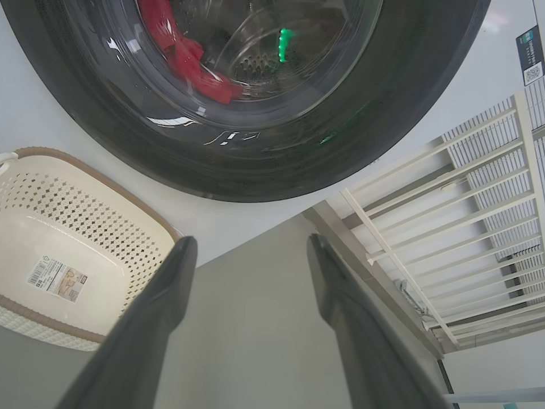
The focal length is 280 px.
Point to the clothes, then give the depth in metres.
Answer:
(188, 62), 0.382 metres

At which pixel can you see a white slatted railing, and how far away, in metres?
(456,199), 1.470 metres

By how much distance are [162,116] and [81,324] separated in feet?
1.141

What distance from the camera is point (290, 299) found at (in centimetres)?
93.3

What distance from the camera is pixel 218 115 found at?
374 millimetres

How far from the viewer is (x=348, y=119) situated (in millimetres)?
331

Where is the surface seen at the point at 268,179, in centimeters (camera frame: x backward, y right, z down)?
(-37.4, -0.6, -3.3)

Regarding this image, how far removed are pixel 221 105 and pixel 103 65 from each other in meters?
0.154

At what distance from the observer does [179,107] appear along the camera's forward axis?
35.1 centimetres

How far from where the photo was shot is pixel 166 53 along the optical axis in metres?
0.374

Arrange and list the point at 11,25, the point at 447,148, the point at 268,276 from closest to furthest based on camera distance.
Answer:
the point at 11,25 < the point at 268,276 < the point at 447,148

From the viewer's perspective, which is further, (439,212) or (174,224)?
(439,212)

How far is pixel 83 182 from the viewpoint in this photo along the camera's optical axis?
1.353ft

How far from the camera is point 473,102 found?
0.353m

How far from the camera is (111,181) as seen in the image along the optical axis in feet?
1.405

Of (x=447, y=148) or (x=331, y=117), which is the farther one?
(x=447, y=148)

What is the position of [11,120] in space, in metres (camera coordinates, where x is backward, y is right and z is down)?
(-0.362, -0.382, -0.123)

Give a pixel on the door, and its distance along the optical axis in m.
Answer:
(286, 165), 0.364 m

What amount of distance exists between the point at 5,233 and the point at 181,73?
1.190ft

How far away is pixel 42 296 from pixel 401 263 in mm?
1889
